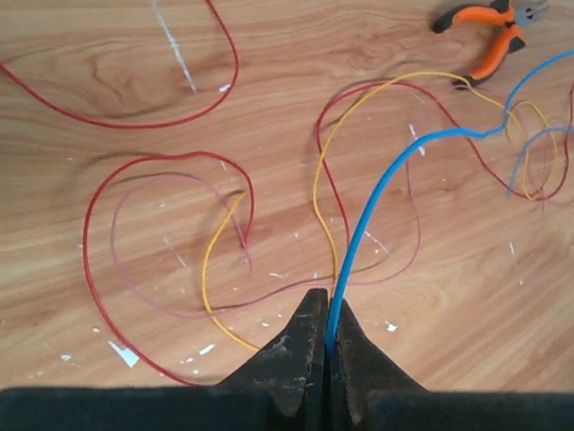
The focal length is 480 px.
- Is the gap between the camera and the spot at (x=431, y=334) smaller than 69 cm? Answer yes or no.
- Yes.
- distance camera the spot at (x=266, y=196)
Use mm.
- Around 298 mm.
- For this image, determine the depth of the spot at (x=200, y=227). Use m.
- Around 0.275 m.
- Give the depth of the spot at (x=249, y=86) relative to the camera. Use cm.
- Around 30.0 cm.
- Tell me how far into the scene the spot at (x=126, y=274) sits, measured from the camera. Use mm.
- Around 253 mm.
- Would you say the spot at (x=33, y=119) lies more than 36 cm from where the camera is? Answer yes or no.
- No.
